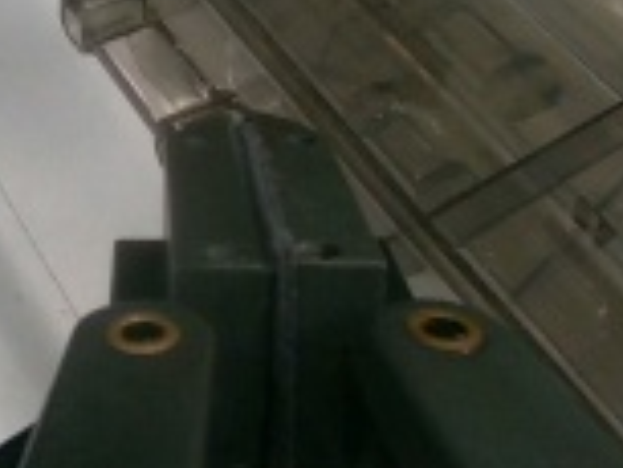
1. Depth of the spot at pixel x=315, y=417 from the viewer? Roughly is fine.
0.08 m
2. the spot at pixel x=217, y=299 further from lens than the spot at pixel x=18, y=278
no
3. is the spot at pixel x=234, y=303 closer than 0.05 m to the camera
no
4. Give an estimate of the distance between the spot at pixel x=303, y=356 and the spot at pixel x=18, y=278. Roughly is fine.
0.12 m
